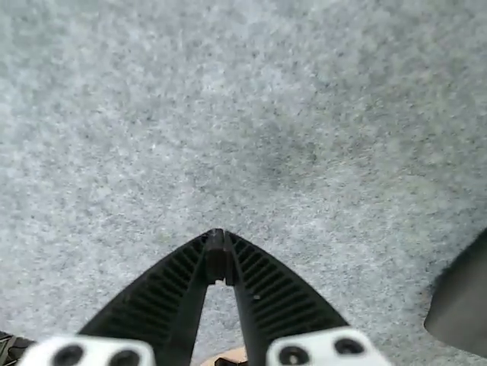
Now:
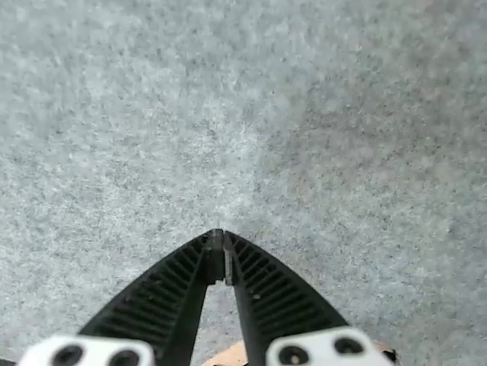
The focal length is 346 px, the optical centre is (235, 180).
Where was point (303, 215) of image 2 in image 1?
[363, 247]
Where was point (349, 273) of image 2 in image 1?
[379, 301]
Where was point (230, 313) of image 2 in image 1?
hidden
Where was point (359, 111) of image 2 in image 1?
[456, 168]
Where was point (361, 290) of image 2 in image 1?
[382, 316]
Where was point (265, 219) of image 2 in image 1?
[327, 245]
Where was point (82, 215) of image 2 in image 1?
[144, 208]
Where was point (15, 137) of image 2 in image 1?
[97, 114]
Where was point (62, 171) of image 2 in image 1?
[139, 161]
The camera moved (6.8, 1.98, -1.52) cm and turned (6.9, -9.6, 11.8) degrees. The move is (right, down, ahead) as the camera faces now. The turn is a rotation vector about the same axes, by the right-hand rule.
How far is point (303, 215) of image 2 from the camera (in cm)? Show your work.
In image 1: (363, 247)
Lens distortion: small
Without the rotation = (363, 247) rotated by (-6.9, 9.6, -11.8) degrees = (456, 261)
Shift in x = 456 - 303 = 153 px
Pixels from centre = 456 - 235 = 221 px
Depth = (focal length * move right - pixels from centre * move ahead) / shift = (346 * 6.8 - 221 * (-1.52)) / 153 = (2352.8 - (-335.92)) / 153 = 2688.72 / 153 = 17.6 cm
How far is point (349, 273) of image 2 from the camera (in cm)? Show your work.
In image 1: (379, 301)
Lens distortion: small
Without the rotation = (379, 301) rotated by (-6.9, 9.6, -11.8) degrees = (493, 321)
Shift in x = 493 - 349 = 144 px
Pixels from centre = 493 - 235 = 258 px
Depth = (focal length * move right - pixels from centre * move ahead) / shift = (346 * 6.8 - 258 * (-1.52)) / 144 = (2352.8 - (-392.16)) / 144 = 2744.96 / 144 = 19.1 cm
